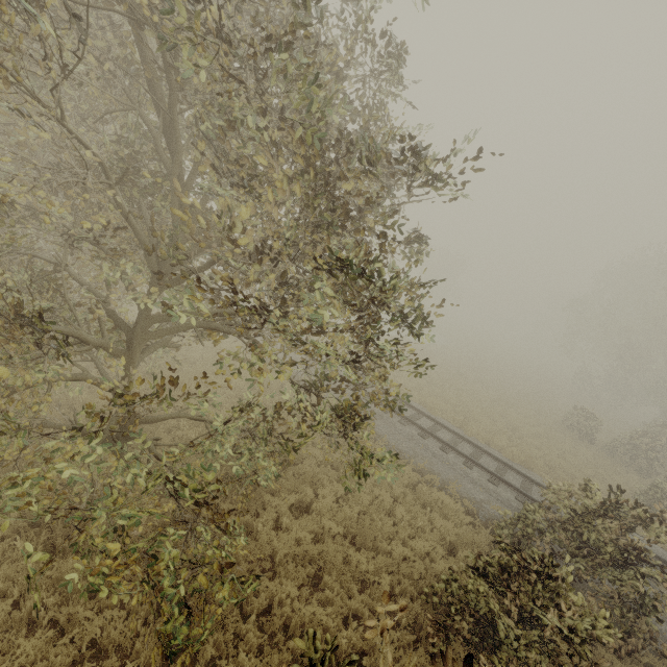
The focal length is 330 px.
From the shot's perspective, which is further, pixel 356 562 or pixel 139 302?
pixel 356 562

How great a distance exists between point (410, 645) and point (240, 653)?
3409 mm

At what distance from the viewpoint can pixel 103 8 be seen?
3762 millimetres

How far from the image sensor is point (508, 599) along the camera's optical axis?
5789 mm

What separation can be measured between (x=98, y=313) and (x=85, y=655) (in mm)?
5183

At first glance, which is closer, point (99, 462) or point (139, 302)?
point (99, 462)

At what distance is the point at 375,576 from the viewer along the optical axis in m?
7.71

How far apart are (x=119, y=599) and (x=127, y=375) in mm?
3842

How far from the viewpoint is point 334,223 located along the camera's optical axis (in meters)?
4.31

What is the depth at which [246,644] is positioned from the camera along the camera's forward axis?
5.80m

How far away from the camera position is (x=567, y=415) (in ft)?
73.8

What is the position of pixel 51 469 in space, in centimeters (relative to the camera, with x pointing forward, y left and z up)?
(391, 331, -159)

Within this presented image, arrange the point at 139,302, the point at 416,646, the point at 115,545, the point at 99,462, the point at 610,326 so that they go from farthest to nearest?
the point at 610,326, the point at 416,646, the point at 139,302, the point at 99,462, the point at 115,545

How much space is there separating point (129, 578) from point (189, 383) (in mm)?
6837

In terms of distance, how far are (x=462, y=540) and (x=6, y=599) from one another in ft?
32.1

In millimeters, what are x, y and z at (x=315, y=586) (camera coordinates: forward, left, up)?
(7227, 395, -5476)

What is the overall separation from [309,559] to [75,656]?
4.21 m

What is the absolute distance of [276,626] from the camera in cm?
588

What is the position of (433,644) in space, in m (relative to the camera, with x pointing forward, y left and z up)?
(6.27, -1.87, -5.85)

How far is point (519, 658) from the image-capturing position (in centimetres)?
538

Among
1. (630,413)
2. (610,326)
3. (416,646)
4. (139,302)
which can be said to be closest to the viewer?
(139,302)

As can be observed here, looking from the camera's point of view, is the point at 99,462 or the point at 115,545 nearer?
the point at 115,545
